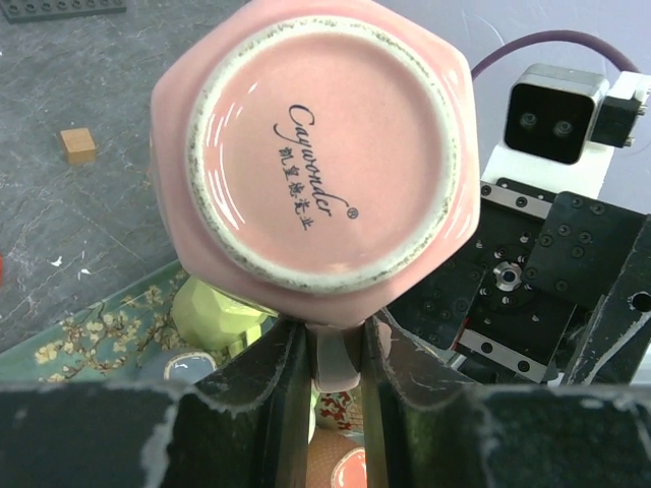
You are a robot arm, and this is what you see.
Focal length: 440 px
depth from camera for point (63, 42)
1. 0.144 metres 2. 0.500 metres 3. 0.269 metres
2
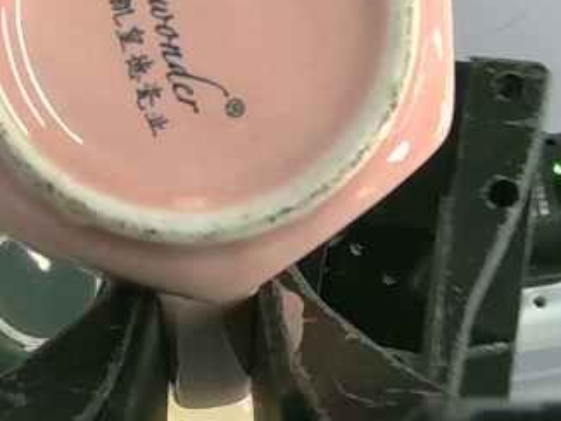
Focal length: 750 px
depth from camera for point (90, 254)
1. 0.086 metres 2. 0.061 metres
1
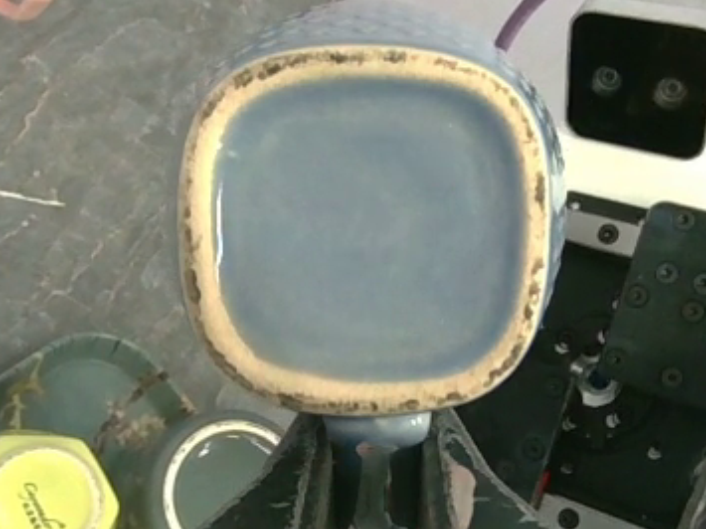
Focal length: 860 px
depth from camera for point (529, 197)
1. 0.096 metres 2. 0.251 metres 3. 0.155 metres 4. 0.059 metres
1
